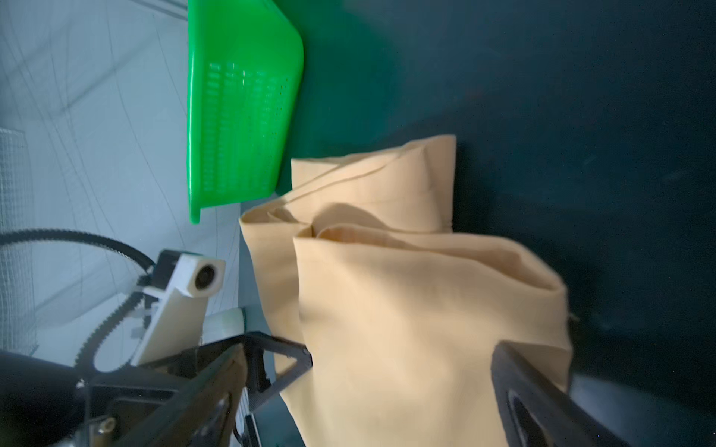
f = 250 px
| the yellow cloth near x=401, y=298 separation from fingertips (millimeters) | 34 |
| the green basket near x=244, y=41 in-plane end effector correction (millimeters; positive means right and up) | [-100, 116] |
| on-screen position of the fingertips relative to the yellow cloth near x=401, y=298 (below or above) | below |
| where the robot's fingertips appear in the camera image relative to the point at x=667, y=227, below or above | below |
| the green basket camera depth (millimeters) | 212 |
